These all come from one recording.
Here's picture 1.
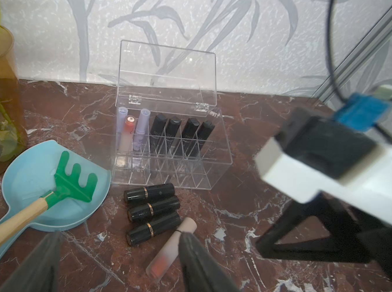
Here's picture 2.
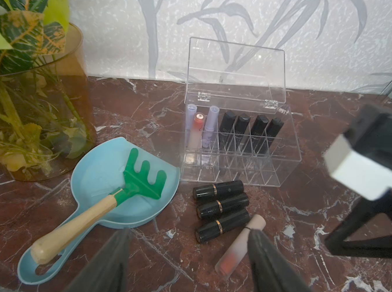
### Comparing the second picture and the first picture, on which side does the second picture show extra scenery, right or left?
left

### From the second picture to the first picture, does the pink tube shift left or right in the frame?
left

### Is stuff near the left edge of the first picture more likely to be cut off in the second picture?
no

